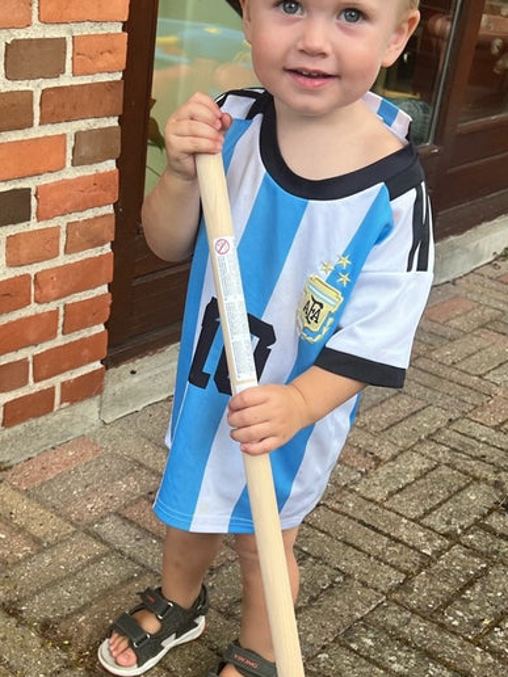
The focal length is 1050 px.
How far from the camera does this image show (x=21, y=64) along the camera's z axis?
2.50 metres

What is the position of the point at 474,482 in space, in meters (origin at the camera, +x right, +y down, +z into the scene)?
(0.65, 0.43, 3.16)

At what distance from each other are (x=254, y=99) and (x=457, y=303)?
8.97 ft

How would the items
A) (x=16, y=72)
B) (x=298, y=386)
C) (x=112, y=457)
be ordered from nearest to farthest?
(x=298, y=386)
(x=16, y=72)
(x=112, y=457)

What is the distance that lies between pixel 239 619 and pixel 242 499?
563 mm

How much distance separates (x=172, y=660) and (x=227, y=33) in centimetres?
216

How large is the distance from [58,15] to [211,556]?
1.32 meters

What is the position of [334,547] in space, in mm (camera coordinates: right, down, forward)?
(211, 551, 2756)

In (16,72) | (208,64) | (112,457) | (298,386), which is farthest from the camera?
(208,64)

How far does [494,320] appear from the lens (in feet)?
14.4

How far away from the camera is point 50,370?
9.55 feet

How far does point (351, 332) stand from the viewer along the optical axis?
1.76 metres

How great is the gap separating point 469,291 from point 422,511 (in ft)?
6.14

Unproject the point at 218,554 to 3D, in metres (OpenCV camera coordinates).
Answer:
(-0.09, 0.55, 2.65)

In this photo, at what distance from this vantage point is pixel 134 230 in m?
3.11

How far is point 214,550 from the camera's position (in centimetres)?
226

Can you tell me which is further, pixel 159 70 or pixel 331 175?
pixel 159 70

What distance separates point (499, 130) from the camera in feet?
16.5

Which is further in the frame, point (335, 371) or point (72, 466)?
point (72, 466)

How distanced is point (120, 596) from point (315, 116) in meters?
1.24

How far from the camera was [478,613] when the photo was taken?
2582 mm

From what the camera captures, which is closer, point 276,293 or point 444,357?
point 276,293

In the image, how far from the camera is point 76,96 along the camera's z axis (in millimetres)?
2676
